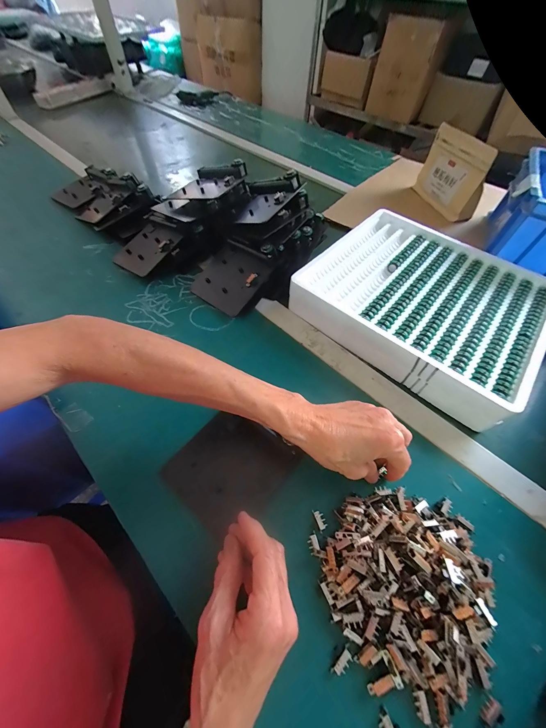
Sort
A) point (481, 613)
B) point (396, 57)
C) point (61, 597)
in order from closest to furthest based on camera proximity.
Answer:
1. point (481, 613)
2. point (61, 597)
3. point (396, 57)

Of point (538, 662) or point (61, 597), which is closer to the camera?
point (538, 662)

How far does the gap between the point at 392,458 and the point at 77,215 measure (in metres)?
0.733

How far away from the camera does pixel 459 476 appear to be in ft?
0.968

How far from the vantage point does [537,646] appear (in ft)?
0.720

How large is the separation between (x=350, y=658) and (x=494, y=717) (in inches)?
4.24

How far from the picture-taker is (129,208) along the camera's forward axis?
518 mm

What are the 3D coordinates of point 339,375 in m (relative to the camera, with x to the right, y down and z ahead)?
(0.094, 0.016, 0.369)

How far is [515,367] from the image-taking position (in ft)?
1.055

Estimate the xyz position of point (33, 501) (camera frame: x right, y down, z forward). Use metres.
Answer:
(-0.411, 0.235, 0.450)

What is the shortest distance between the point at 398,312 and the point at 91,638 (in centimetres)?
53.2

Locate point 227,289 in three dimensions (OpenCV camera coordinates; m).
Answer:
(-0.074, -0.121, 0.423)

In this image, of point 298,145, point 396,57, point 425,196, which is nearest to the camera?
point 425,196

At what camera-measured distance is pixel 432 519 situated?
0.843 feet

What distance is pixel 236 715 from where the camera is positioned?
6.40 inches

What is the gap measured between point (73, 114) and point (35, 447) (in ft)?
4.353

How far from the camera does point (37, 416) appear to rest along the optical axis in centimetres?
34.9

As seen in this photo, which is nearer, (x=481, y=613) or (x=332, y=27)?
(x=481, y=613)

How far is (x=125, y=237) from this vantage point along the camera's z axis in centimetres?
51.7

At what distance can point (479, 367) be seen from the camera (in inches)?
12.66

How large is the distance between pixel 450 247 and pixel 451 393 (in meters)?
0.300

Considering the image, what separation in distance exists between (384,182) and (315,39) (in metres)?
1.585

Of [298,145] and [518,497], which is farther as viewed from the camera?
[298,145]
